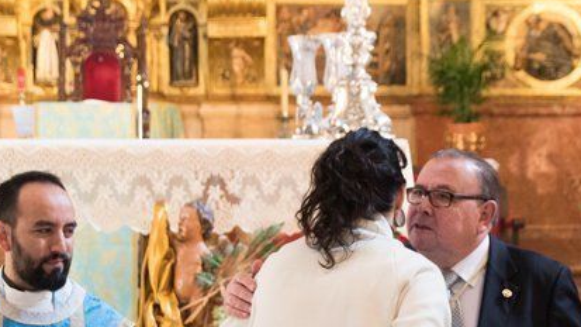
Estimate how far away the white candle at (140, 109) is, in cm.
728.1
